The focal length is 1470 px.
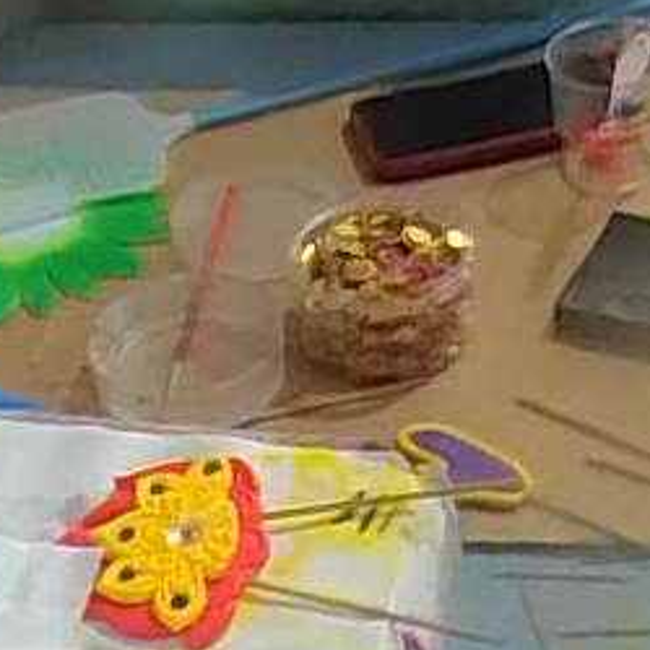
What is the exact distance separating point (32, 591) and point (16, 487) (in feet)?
0.175

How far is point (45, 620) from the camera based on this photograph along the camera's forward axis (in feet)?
1.652

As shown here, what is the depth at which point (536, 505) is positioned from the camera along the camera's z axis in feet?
2.403

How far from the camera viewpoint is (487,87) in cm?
104.3

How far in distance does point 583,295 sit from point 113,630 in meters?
0.430

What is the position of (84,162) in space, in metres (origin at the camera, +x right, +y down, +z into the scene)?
(-0.162, -0.108, 0.996)

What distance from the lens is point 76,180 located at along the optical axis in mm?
975

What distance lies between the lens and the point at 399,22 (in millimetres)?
1133

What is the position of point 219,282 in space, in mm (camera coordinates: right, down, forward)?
(-62, -25, 867)

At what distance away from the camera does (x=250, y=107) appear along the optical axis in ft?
3.490

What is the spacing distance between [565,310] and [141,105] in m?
0.381

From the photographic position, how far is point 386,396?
2.645 ft

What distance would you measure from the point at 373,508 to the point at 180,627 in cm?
8.4

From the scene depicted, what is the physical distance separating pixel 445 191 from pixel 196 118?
20.9 cm

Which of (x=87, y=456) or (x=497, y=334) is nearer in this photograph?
(x=87, y=456)

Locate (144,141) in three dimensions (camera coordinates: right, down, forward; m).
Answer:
(-0.125, -0.125, 1.026)

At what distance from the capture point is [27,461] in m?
0.562

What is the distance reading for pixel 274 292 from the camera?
879 millimetres

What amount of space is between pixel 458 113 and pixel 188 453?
20.69 inches
